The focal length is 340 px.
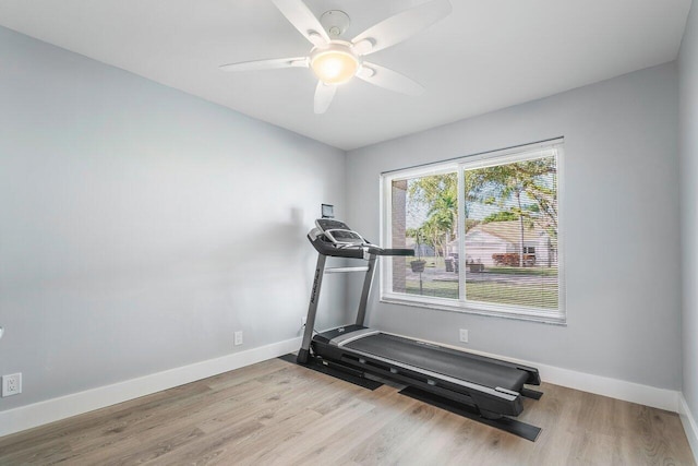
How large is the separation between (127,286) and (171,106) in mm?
1518

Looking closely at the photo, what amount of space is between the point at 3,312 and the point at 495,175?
395 cm

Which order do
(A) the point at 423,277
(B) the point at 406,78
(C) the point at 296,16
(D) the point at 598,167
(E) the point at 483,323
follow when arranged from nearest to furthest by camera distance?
(C) the point at 296,16 < (B) the point at 406,78 < (D) the point at 598,167 < (E) the point at 483,323 < (A) the point at 423,277

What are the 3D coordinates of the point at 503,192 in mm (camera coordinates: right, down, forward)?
(1511, -395, 3363)

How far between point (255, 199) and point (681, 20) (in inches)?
134

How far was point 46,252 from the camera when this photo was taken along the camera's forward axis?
88.8 inches

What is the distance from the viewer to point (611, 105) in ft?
8.86

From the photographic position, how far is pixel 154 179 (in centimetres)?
279

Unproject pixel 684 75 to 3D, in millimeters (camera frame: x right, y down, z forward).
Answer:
(2157, -1010, 2209)

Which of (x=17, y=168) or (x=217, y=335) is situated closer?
(x=17, y=168)

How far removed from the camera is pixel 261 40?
222cm

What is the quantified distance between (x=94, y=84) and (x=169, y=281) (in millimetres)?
1555

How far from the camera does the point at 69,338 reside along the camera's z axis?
2.32 metres

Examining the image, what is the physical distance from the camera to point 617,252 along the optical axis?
2.63m

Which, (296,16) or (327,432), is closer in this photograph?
(296,16)

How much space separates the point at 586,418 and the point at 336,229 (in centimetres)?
245

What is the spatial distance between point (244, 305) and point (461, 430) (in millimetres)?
2188

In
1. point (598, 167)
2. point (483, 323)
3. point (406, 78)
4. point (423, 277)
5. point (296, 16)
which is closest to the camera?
point (296, 16)

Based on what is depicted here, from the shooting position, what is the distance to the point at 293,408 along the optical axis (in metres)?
2.46

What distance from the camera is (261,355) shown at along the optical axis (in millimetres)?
3477

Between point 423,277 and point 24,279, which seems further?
point 423,277

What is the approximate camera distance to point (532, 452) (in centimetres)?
194

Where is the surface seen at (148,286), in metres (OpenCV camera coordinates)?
(-1.58, 0.42, 2.71)
